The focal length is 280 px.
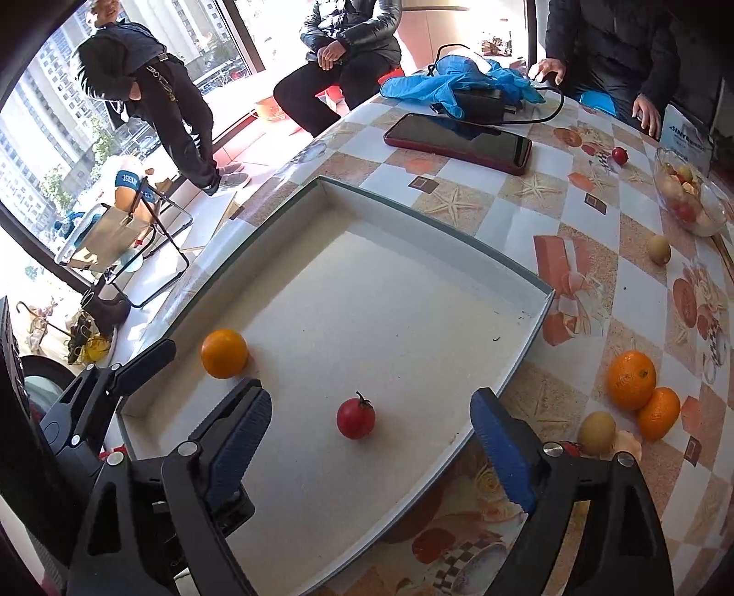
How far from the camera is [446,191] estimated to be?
0.233 metres

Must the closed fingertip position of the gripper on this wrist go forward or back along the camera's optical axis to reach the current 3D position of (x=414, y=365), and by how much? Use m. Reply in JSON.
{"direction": "forward", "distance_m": 0.042}

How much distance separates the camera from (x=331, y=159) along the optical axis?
285 mm

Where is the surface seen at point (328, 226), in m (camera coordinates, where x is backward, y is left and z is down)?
(-0.237, 0.036, -0.077)

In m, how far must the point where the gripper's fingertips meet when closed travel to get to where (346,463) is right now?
0.060

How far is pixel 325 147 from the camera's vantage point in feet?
0.972

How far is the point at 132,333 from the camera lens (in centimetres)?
104.2

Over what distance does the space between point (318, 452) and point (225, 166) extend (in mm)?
1901

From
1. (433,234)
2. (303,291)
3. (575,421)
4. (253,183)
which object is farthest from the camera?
(253,183)

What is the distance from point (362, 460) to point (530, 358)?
0.121 meters

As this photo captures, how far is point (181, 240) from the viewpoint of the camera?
1.199 m

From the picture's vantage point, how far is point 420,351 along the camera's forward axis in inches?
6.87

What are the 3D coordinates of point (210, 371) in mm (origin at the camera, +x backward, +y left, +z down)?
(-172, 111, 40)

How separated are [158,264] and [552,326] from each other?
65.33 inches

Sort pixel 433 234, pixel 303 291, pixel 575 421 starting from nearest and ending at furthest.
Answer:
pixel 575 421 → pixel 433 234 → pixel 303 291

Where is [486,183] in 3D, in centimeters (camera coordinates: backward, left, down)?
(-22.9, -10.9, -12.3)

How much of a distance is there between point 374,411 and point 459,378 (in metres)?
0.055

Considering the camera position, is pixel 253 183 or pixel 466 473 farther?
pixel 253 183

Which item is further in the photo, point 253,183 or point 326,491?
point 253,183

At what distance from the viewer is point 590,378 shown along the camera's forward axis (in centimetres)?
14.1

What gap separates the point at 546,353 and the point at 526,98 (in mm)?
353

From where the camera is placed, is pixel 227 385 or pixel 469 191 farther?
pixel 469 191

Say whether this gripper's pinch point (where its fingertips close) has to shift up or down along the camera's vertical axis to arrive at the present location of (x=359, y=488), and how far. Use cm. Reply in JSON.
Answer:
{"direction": "down", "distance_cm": 6.7}

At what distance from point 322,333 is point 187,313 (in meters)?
0.115

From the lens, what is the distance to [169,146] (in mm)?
912

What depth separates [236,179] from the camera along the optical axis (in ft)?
4.198

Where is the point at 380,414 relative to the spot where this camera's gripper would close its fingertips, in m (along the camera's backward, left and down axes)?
(-0.034, -0.005, 0.024)
